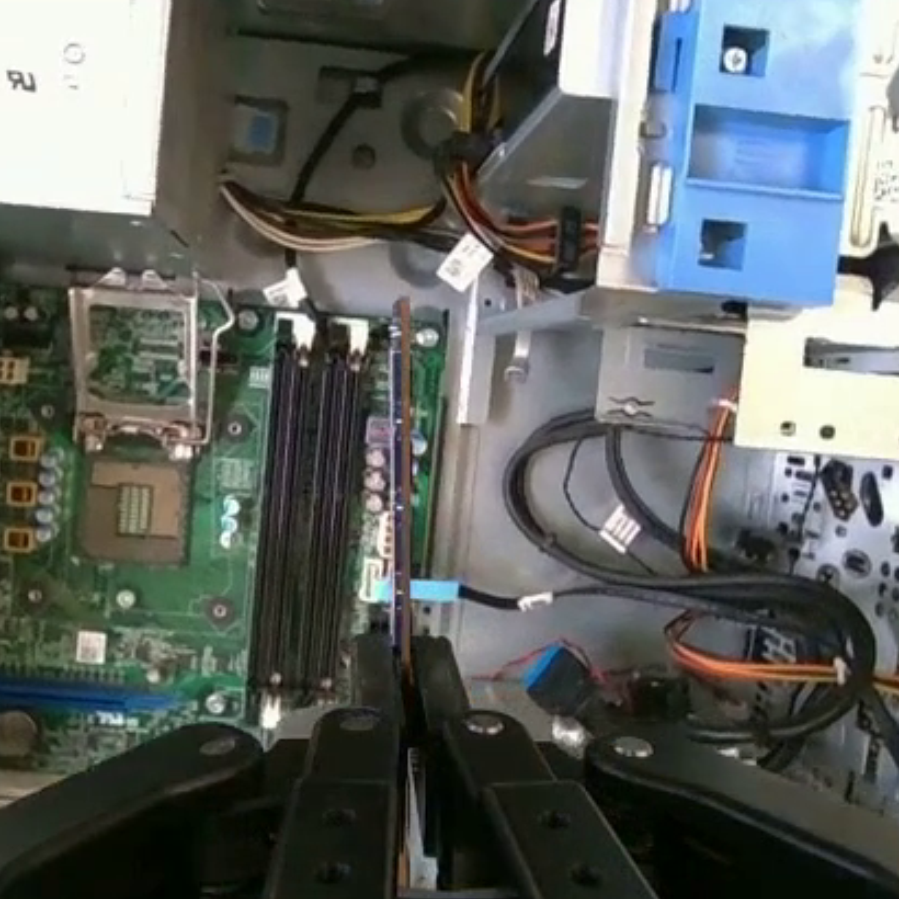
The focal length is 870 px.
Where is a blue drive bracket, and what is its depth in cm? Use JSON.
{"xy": [750, 104], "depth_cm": 19.4}
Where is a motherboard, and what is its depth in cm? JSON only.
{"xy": [128, 542], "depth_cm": 34.9}
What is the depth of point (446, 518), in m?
0.36
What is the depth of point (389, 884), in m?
0.08
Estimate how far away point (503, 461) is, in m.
0.37
